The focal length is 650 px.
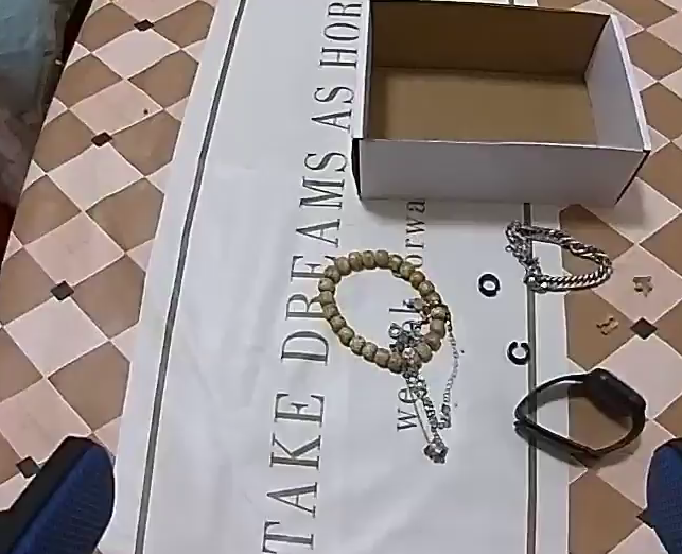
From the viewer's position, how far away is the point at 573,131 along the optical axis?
44.7cm

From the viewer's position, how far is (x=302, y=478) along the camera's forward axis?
1.196 ft

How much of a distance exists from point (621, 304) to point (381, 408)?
170 mm

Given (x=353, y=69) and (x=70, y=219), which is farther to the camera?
(x=353, y=69)

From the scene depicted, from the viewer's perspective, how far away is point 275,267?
41.8 cm

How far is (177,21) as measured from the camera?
50.9cm

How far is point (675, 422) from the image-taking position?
14.29 inches

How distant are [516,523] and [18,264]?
1.216 ft

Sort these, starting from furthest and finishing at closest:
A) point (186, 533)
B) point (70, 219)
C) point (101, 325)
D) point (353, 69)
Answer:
point (353, 69)
point (70, 219)
point (101, 325)
point (186, 533)

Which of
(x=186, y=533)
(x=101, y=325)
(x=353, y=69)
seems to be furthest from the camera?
(x=353, y=69)

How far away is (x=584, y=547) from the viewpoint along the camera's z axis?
1.111ft

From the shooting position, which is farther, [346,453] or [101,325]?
[101,325]

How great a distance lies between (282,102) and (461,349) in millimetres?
224

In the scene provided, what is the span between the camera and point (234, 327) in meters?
0.403

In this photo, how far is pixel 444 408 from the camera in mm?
377

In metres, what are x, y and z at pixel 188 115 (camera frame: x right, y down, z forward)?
(-0.115, -0.120, 0.469)

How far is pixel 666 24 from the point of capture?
19.37 inches

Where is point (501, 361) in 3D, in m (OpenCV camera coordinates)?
(0.097, 0.052, 0.386)

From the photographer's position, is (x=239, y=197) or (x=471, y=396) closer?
(x=471, y=396)

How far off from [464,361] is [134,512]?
8.65 inches

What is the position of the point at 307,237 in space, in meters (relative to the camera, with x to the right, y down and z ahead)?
(-0.022, -0.026, 0.425)

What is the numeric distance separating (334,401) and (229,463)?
0.073m

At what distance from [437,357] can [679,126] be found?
0.882 feet
